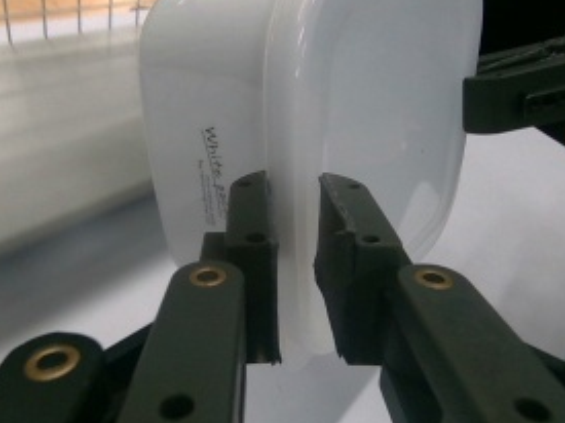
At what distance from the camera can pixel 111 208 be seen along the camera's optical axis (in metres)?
0.25

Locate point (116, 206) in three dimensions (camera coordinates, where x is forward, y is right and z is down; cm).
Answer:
(24.2, -9.2, -0.3)

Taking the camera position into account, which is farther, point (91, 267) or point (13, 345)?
point (91, 267)

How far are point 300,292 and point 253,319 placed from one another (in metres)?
0.04

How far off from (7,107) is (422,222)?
23.9 centimetres

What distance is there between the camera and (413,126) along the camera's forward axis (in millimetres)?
177

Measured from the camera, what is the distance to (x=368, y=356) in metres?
0.09

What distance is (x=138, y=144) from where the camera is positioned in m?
0.26

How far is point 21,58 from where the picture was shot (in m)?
0.29

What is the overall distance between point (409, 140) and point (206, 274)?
12.7cm

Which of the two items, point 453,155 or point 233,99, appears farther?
point 453,155

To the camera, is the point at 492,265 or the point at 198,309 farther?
the point at 492,265

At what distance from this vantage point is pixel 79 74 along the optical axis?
0.30 m

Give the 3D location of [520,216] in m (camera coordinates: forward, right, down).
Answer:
(0.371, 0.195, 0.004)

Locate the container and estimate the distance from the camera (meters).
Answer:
(364,89), 0.150 meters

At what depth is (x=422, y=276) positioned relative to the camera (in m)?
0.08

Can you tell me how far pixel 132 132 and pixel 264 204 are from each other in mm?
200

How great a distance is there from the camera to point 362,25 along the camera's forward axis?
0.13 m
